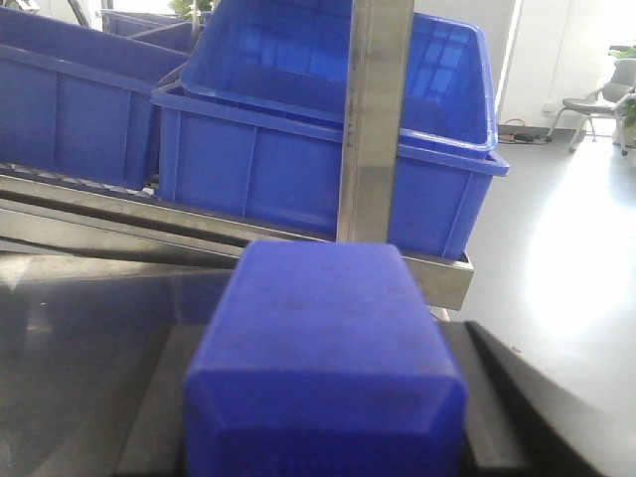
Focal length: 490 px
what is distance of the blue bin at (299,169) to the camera 666 millimeters
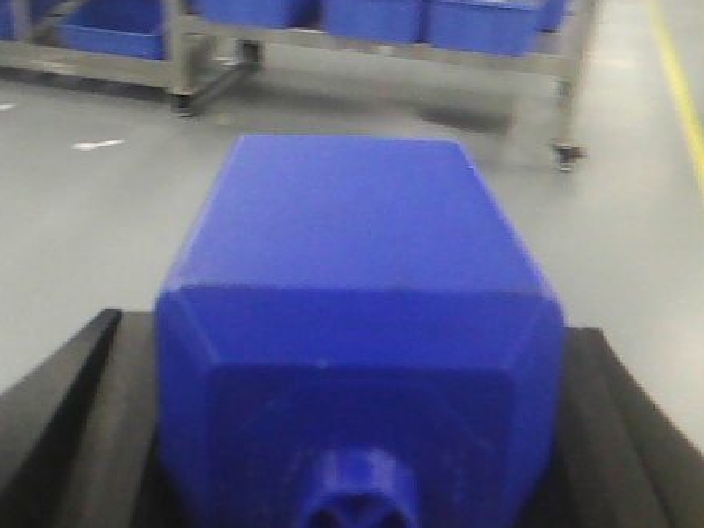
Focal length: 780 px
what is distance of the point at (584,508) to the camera 80 millimeters
